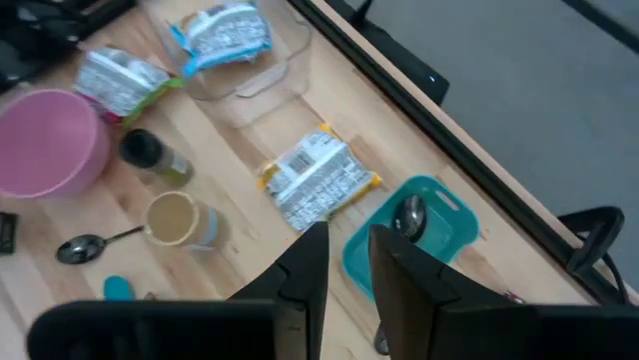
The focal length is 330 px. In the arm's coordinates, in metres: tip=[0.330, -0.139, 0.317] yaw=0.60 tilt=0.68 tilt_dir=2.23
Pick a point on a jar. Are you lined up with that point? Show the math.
Jar: pixel (145, 151)
Going straight down, the gripper lands at: (341, 274)
Offset right in the image: about -0.221 m
Offset up in the image: about 0.130 m
Image right, in the arm's axes = (cos(yaw), sin(yaw)) = (cos(0.60), sin(0.60)) = (0.825, 0.565)
Image up, in the arm's axes = (-sin(yaw), cos(yaw)) = (-0.565, 0.825)
Move = offset right * image right + offset up * image up = -0.221 * (0.825, 0.565) + 0.130 * (-0.565, 0.825) = (-0.256, -0.018) m
New position = tip + move = (0.330, -0.139) + (-0.256, -0.018) = (0.074, -0.157) m
Distance to move = sqrt((-0.256)^2 + (-0.018)^2) = 0.257 m
Lined up (within 0.02 m)? 0.257 >= 0.02, so no
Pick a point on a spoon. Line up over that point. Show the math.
Spoon: pixel (409, 218)
Going straight down, the gripper lands at: (341, 274)
Offset right in the image: about 0.087 m
Offset up in the image: about 0.067 m
Image right, in the arm's axes = (cos(yaw), sin(yaw)) = (cos(0.60), sin(0.60)) = (0.825, 0.565)
Image up, in the arm's axes = (-sin(yaw), cos(yaw)) = (-0.565, 0.825)
Move = offset right * image right + offset up * image up = 0.087 * (0.825, 0.565) + 0.067 * (-0.565, 0.825) = (0.034, 0.104) m
New position = tip + move = (0.330, -0.139) + (0.034, 0.104) = (0.364, -0.035) m
Distance to move = sqrt(0.034^2 + 0.104^2) = 0.109 m
Lined up before moving (within 0.02 m)? 0.109 >= 0.02, so no
